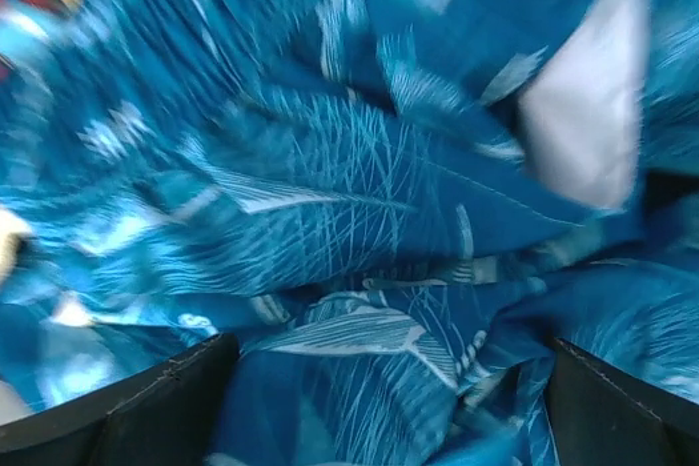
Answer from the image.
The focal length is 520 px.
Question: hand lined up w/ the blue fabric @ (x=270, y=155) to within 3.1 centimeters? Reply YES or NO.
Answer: NO

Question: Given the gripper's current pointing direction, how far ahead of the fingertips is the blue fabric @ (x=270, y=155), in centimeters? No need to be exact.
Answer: approx. 2 centimeters

